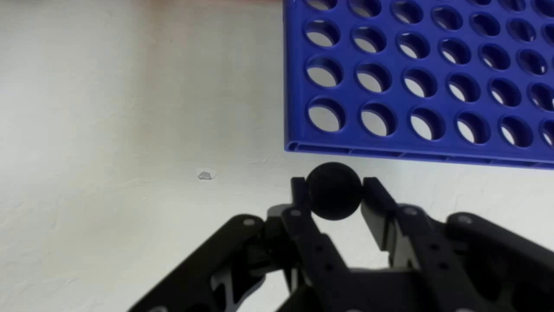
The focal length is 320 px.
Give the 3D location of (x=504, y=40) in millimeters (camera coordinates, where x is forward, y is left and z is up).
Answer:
(230, -163, 86)

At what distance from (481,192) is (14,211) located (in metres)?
0.476

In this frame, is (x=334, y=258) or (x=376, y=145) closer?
(x=334, y=258)

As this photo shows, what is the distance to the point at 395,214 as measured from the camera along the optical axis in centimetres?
12.7

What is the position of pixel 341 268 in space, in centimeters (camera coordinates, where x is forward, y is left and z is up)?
(8.9, -1.7, -3.1)

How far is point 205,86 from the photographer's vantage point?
349 mm

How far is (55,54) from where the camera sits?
0.334 metres

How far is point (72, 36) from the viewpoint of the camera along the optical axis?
13.50 inches

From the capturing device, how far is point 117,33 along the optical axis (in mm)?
351

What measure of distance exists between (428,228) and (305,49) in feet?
0.391

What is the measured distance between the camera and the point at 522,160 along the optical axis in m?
0.198

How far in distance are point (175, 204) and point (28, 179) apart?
0.445 feet

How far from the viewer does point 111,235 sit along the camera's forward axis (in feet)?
0.959

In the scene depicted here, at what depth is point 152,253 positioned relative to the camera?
293 millimetres

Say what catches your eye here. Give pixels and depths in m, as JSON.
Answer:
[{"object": "blue board", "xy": [446, 105], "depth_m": 0.197}, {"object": "black chip", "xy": [333, 191], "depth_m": 0.165}]

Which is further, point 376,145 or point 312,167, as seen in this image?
point 312,167

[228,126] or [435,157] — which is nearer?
[435,157]

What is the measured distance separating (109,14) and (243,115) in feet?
0.625
